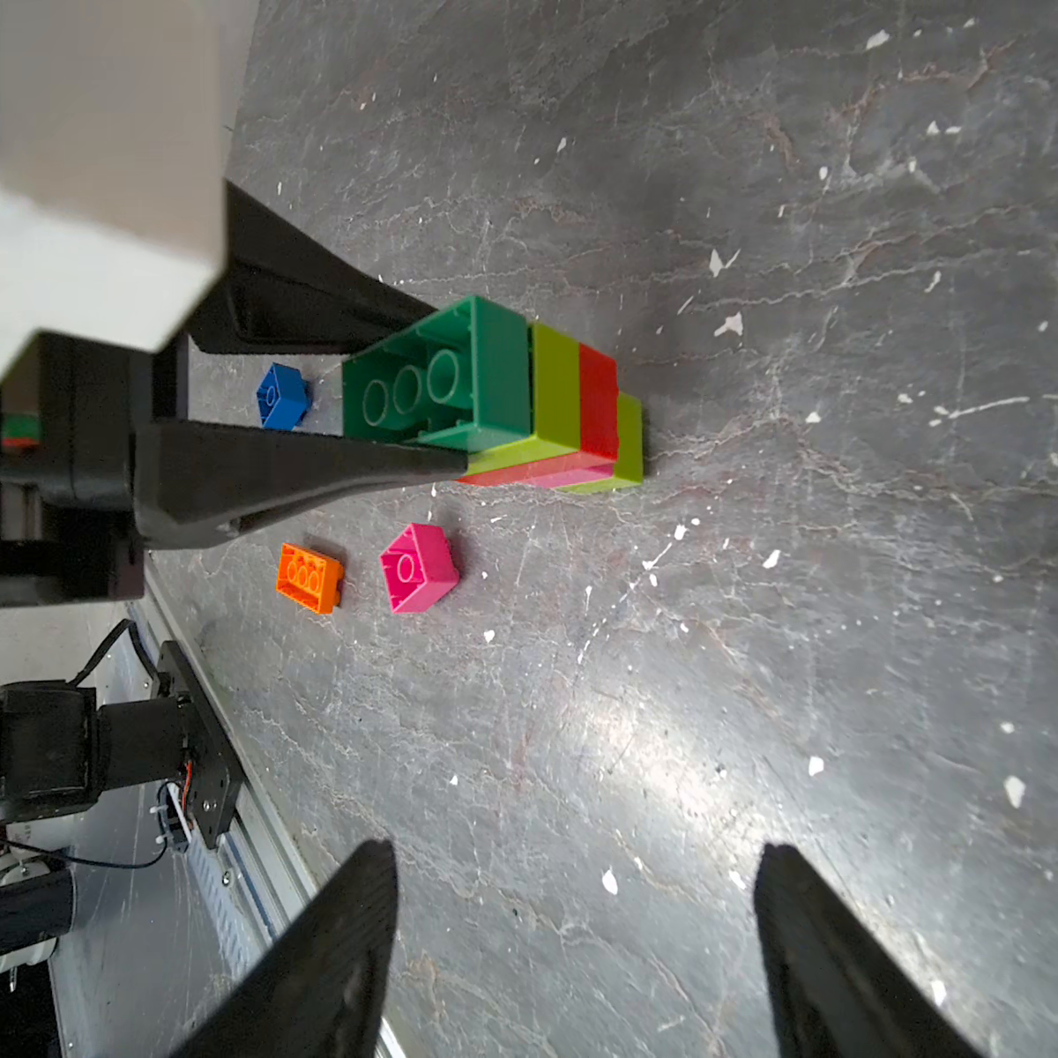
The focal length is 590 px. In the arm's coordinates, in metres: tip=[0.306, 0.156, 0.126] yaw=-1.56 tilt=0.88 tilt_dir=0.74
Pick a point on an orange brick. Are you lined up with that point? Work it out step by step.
Orange brick: at (311, 575)
Going straight down, the gripper lands at: (825, 752)
Error right in the image ≈ -0.315 m
Error up in the image ≈ 0.065 m
Image right, in the arm's axes = (cos(yaw), sin(yaw)) = (cos(-1.56), sin(-1.56)) = (0.011, -1.000)
Image up, in the arm's axes = (-sin(yaw), cos(yaw)) = (1.000, 0.011)
Move = error right · image right + error up · image up = -0.315 · (0.011, -1.000) + 0.065 · (1.000, 0.011) = (0.062, 0.316) m
Goal = tip + move = (0.306, 0.156) + (0.062, 0.316) = (0.368, 0.472) m
Distance to move = √(0.062² + 0.316²) = 0.322 m
Lined up (within 0.02 m)? 0.322 ≥ 0.02, so no
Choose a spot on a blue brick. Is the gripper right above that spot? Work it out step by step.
Blue brick: at (282, 394)
Going straight down, the gripper lands at: (825, 752)
Error right in the image ≈ -0.345 m
Error up in the image ≈ 0.182 m
Image right, in the arm's axes = (cos(yaw), sin(yaw)) = (cos(-1.56), sin(-1.56)) = (0.011, -1.000)
Image up, in the arm's axes = (-sin(yaw), cos(yaw)) = (1.000, 0.011)
Move = error right · image right + error up · image up = -0.345 · (0.011, -1.000) + 0.182 · (1.000, 0.011) = (0.178, 0.347) m
Goal = tip + move = (0.306, 0.156) + (0.178, 0.347) = (0.484, 0.503) m
Distance to move = √(0.178² + 0.347²) = 0.390 m
Lined up (within 0.02 m)? 0.390 ≥ 0.02, so no
